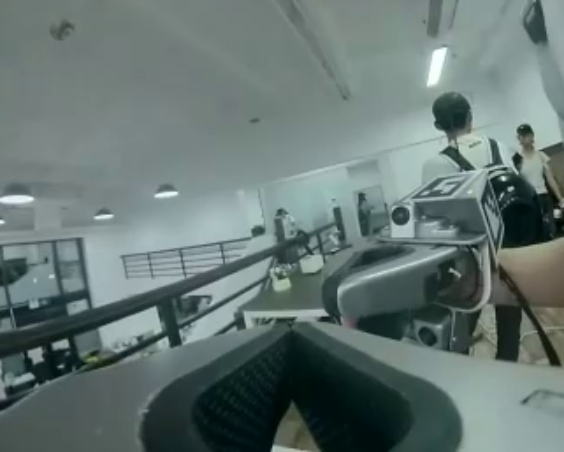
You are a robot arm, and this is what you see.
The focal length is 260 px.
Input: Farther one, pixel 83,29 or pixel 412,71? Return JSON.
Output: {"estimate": "pixel 412,71"}
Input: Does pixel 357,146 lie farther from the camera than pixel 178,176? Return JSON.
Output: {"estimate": false}
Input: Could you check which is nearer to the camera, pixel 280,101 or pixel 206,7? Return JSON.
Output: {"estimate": "pixel 206,7"}
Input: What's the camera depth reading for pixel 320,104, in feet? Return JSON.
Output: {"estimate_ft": 16.7}
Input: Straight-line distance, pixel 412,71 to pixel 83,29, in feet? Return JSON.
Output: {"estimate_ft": 16.4}
